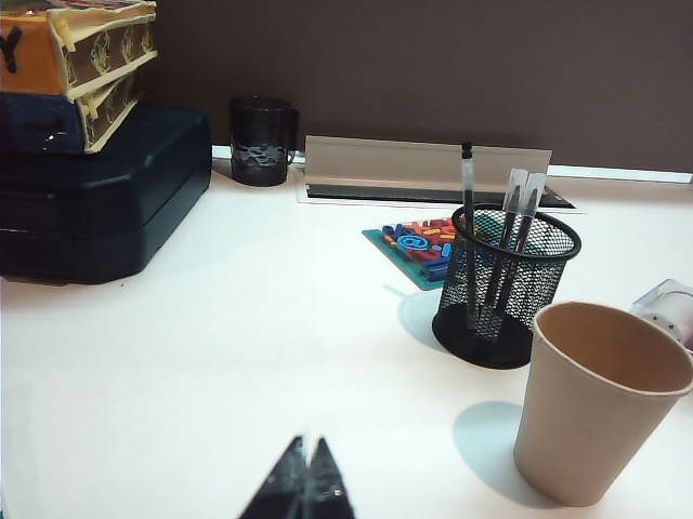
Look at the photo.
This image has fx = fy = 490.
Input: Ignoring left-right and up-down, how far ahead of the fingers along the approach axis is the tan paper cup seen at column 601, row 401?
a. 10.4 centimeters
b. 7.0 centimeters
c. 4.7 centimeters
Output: a. 10.4 centimeters
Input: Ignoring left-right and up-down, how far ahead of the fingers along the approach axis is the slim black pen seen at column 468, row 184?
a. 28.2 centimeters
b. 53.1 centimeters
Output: a. 28.2 centimeters
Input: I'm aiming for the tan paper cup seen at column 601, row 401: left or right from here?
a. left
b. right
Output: b. right
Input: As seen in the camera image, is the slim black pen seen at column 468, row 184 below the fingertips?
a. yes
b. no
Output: b. no
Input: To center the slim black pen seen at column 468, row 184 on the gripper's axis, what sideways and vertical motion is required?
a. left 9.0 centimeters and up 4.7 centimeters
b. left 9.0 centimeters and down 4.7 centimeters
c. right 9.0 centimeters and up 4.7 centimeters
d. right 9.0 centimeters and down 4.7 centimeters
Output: d. right 9.0 centimeters and down 4.7 centimeters
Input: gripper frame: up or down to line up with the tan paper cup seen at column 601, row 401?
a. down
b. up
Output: a. down
